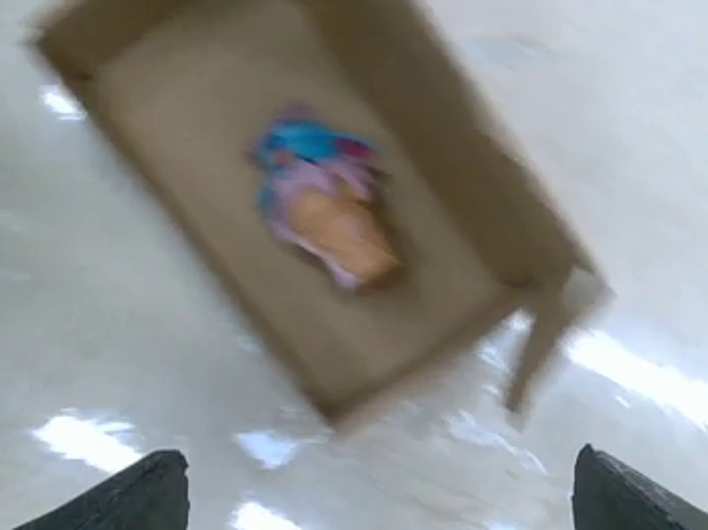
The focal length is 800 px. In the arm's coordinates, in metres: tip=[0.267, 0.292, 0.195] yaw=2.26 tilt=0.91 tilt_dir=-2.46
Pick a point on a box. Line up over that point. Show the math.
Box: at (261, 5)
Going straight down, the gripper lands at: (379, 431)
Offset right in the picture ≈ -0.048 m
Offset up in the picture ≈ 0.174 m
Picture right, in the arm's axes = (cos(yaw), sin(yaw)) = (cos(2.26), sin(2.26)) = (-0.636, 0.772)
Picture up, in the arm's axes = (-sin(yaw), cos(yaw)) = (-0.772, -0.636)
Move = offset right × picture right + offset up × picture up = -0.048 × (-0.636, 0.772) + 0.174 × (-0.772, -0.636) = (-0.104, -0.148) m
New position = tip + move = (0.267, 0.292) + (-0.104, -0.148) = (0.163, 0.144) m
Length of the move = √((-0.104)² + (-0.148)²) = 0.181 m
Lined up before the move (within 0.02 m)? 0.181 ≥ 0.02, so no
